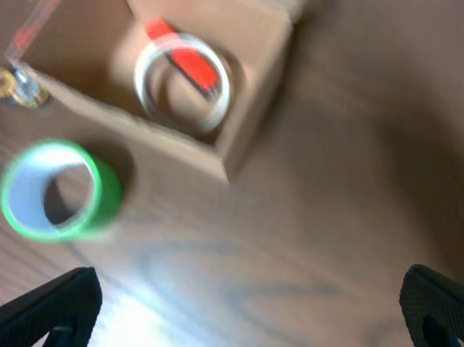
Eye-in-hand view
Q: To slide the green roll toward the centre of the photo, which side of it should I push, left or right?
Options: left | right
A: left
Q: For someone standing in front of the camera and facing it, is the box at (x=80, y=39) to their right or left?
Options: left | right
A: right
